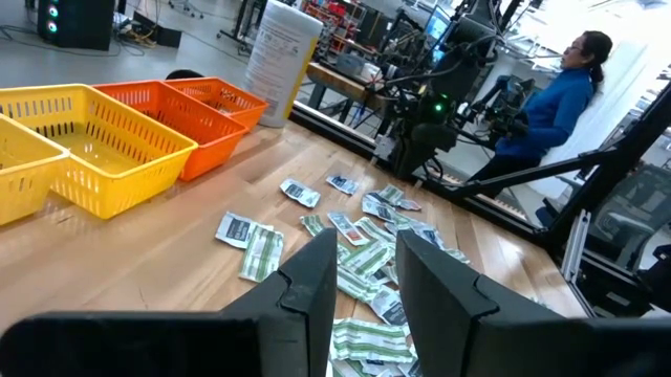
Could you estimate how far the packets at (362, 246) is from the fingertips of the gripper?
about 32.6 cm
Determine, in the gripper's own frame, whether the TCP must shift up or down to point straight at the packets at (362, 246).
down
